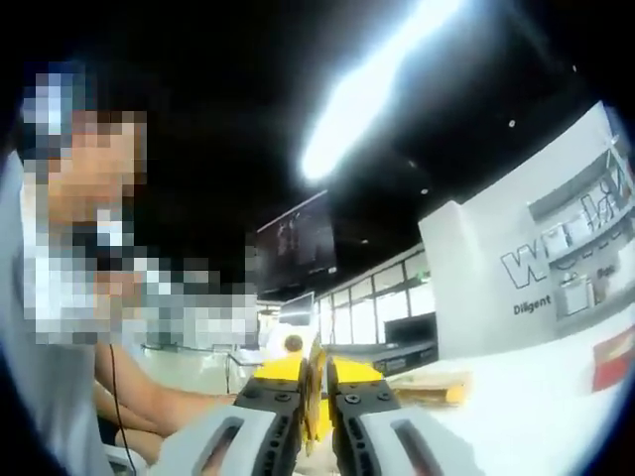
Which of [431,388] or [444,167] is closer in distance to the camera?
[431,388]

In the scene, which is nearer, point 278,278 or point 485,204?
point 278,278

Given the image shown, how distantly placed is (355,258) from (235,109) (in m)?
3.43

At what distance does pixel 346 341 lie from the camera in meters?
4.94

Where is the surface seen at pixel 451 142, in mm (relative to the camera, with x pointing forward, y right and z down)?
(1752, 1549, -1342)

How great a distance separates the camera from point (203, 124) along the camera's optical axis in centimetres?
159.2

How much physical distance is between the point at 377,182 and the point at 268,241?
78.24 inches

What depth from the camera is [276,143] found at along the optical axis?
1.93 meters

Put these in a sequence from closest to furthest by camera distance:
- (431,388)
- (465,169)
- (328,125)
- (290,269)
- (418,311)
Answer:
1. (431,388)
2. (290,269)
3. (328,125)
4. (465,169)
5. (418,311)

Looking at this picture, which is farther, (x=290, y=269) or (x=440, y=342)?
(x=440, y=342)

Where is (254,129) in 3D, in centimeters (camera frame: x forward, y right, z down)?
(176.3, -62.3, -131.7)

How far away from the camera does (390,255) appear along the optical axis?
406.3 centimetres

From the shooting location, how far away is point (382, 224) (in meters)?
3.16

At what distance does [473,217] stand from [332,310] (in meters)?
4.21

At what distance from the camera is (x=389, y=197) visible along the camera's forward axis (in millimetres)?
2679

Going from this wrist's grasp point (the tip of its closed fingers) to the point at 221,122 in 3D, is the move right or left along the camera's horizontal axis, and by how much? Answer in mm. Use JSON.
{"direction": "left", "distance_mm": 959}

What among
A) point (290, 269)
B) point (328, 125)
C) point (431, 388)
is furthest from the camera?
point (328, 125)

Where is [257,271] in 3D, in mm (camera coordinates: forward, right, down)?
(1025, -294, 58)

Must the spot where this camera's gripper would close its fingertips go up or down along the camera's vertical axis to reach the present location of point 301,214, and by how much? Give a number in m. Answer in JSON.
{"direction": "up", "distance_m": 0.248}

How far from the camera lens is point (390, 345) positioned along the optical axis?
93.28 inches

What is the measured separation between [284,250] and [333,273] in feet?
0.96

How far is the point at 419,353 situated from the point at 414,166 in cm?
237.4

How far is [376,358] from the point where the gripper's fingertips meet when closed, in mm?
2286

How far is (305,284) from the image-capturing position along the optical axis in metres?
0.82

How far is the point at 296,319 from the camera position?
824 mm

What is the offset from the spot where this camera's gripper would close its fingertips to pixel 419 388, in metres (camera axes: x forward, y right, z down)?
(0.258, 0.232, 0.249)

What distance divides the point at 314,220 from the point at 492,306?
2.38 meters
